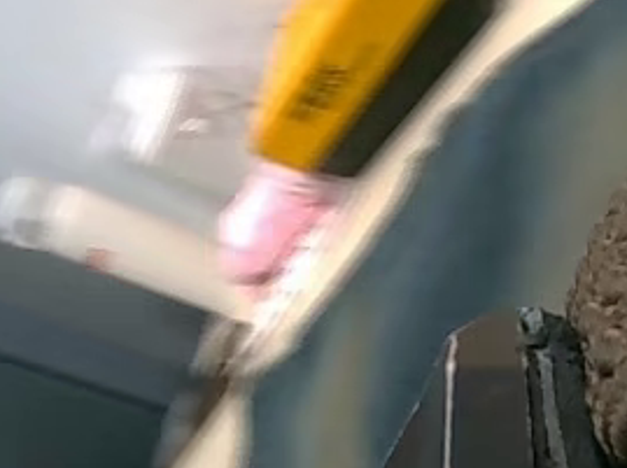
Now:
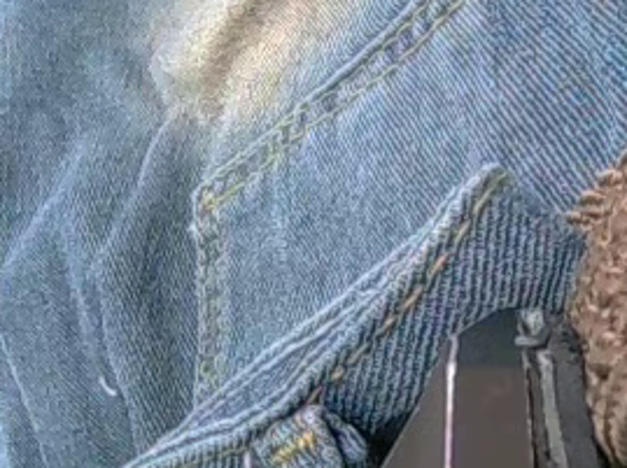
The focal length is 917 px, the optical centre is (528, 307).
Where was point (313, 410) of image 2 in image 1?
out of view
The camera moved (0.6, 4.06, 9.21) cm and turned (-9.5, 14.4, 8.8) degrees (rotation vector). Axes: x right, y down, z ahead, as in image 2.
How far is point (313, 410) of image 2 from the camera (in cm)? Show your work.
Match in image 1: out of view, so can't triangulate
Depth by eye: about 10.9 cm
